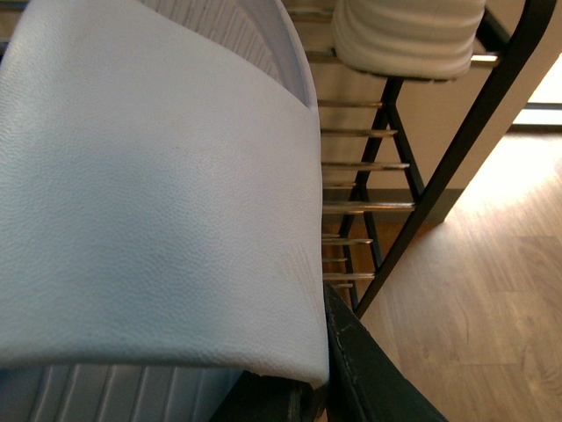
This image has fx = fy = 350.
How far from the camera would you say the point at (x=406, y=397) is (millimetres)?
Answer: 60
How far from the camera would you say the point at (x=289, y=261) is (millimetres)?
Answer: 67
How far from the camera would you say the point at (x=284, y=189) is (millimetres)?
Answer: 72
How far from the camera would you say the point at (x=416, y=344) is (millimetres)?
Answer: 613
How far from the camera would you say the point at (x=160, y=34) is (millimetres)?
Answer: 73
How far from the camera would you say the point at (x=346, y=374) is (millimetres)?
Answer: 65
